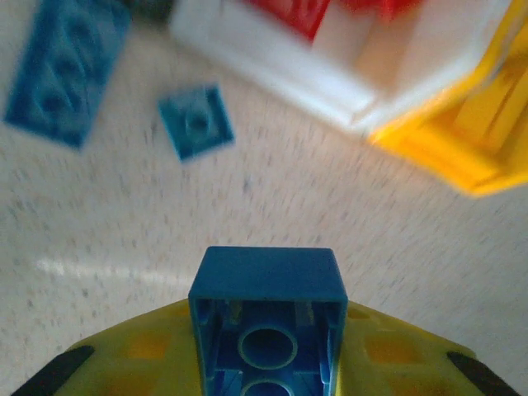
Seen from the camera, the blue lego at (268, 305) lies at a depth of 72 mm.
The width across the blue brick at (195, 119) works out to 31 mm.
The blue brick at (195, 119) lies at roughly 161 mm from the camera.
